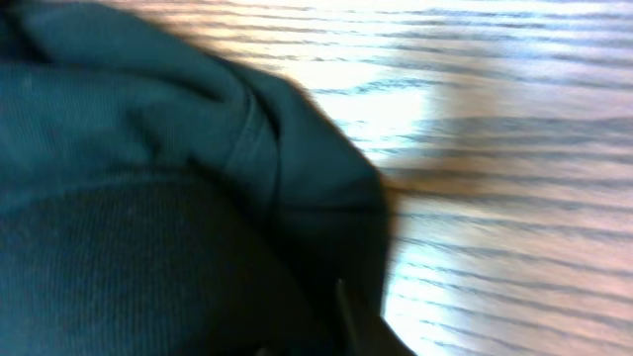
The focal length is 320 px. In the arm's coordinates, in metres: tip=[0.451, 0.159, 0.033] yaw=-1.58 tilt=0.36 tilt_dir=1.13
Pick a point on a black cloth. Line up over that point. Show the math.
Black cloth: at (194, 211)
Spot straight below the gripper: (336, 252)
Error right in the image ≈ -0.039 m
Error up in the image ≈ 0.021 m
Image right, in the arm's axes = (cos(yaw), sin(yaw)) = (cos(-1.58), sin(-1.58)) = (-0.009, -1.000)
Image up, in the arm's axes = (-sin(yaw), cos(yaw)) = (1.000, -0.009)
Move = error right * image right + error up * image up = -0.039 * (-0.009, -1.000) + 0.021 * (1.000, -0.009) = (0.021, 0.039) m
Goal = tip + move = (0.451, 0.159) + (0.021, 0.039) = (0.472, 0.198) m
Length of the move = sqrt(0.021^2 + 0.039^2) = 0.044 m
Lined up before moving (within 0.02 m)? 0.044 >= 0.02, so no
